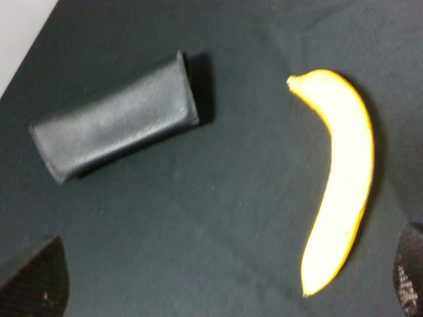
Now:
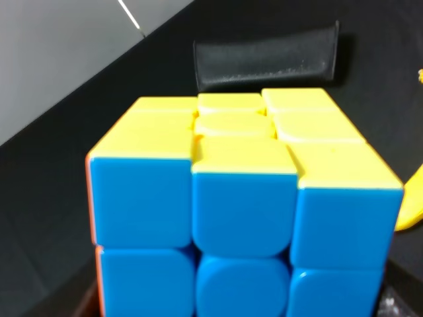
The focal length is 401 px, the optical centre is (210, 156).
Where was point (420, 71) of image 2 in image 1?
[288, 80]
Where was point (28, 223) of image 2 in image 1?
out of view
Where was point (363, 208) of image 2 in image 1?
out of view
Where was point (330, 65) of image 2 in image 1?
[190, 108]
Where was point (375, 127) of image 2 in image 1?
[262, 162]
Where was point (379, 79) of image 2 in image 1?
[249, 101]
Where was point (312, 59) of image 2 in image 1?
[168, 106]
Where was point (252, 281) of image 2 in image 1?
out of view
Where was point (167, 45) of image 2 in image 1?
[11, 125]
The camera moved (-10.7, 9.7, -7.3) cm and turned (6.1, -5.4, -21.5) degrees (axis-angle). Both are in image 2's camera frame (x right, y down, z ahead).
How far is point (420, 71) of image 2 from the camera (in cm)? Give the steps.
Same point in image 1: (288, 80)
Lens distortion: small
Corrected for the turn = (288, 80) rotated by (-6.1, 5.4, 21.5) degrees = (341, 162)
Parallax in y = 162 - 71 = 91 px
Pixels from centre = 162 - 156 = 6 px
Depth = (focal length × move down - pixels from centre × move ahead) / parallax = (401 × 9.7 - 6 × (-7.3)) / 91 = (3889.7 - (-43.8)) / 91 = 3933.5 / 91 = 43.2 cm
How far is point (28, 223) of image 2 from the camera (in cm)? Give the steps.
Same point in image 1: out of view, so can't triangulate
Estimated depth ≈ 52.3 cm
